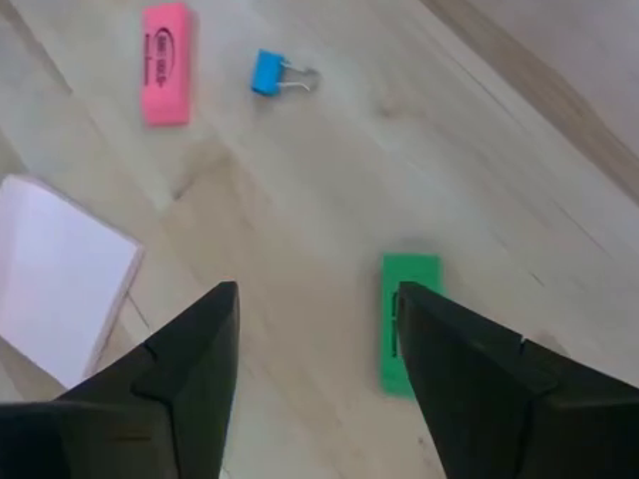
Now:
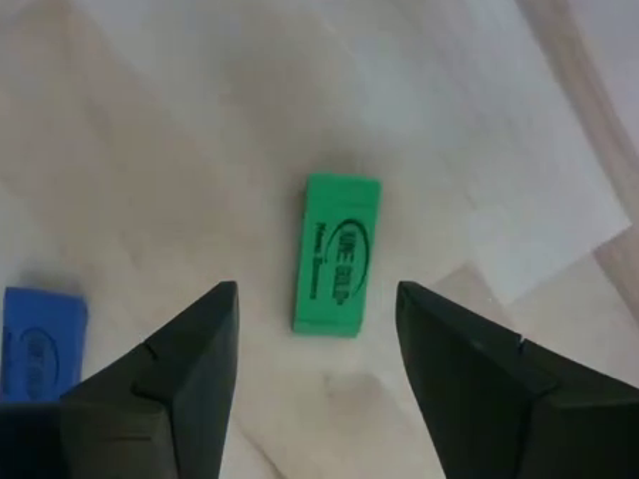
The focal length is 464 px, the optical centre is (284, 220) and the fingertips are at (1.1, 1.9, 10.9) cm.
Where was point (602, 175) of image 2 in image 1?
out of view
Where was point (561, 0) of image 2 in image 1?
[581, 105]
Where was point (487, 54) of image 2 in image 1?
[521, 154]
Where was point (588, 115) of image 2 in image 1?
[636, 189]
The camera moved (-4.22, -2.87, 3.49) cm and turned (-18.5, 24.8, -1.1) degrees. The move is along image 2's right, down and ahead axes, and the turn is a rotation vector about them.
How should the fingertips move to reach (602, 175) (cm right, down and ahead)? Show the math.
Match in image 1: out of view, so can't triangulate
Depth: about 13.0 cm
Right of the camera = (x - centre x) * depth / focal length = (602 - 284) * 13.0 / 464 = 8.9 cm
Down from the camera = (y - centre y) * depth / focal length = (175 - 220) * 13.0 / 464 = -1.3 cm
Offset = (right, down, depth) - fingertips = (8.9, -1.3, 13.0) - (1.1, 1.9, 10.9) = (7.8, -3.2, 2.1) cm
Between the fingers? no
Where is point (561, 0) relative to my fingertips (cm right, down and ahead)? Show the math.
Match in image 1: (581, 105)
Lens distortion: small
Corrected for the turn = (581, 105) rotated by (18.5, -24.8, 1.1) degrees = (370, -36)
Disparity in x = 370 - 561 = -191 px
Pixels from centre = 370 - 284 = 86 px
Depth = (focal length * move right - pixels from centre * move ahead) / disparity = (464 * (-4.22) - 86 * 3.49) / (-191) = (-1958.08 - 300.14) / (-191) = -2258.22 / (-191) = 11.8 cm
Right of the camera: about 7.2 cm
Down from the camera: about -5.7 cm
Offset = (right, down, depth) - fingertips = (7.2, -5.7, 11.8) - (1.1, 1.9, 10.9) = (6.1, -7.6, 0.9) cm
Between the fingers? no
